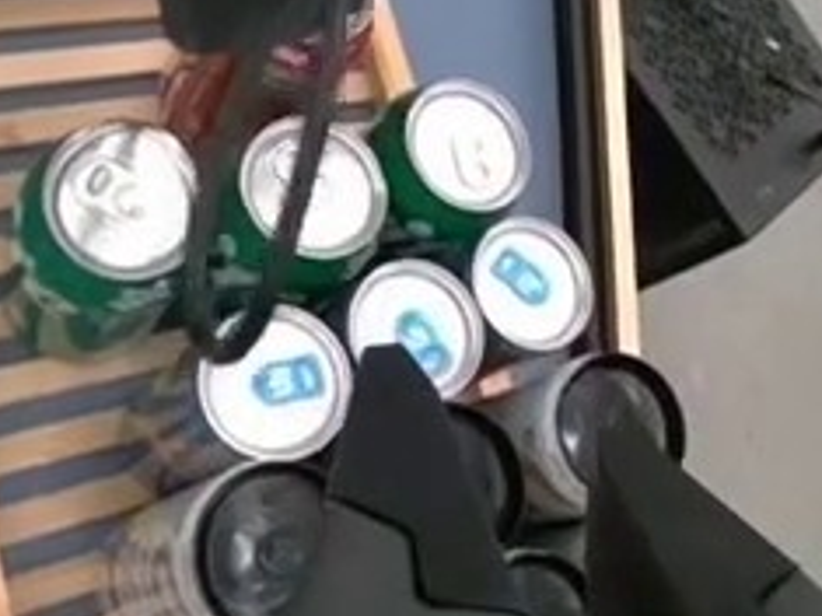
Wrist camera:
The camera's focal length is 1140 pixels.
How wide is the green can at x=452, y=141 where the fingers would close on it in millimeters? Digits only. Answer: 59
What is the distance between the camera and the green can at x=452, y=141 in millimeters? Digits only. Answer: 443
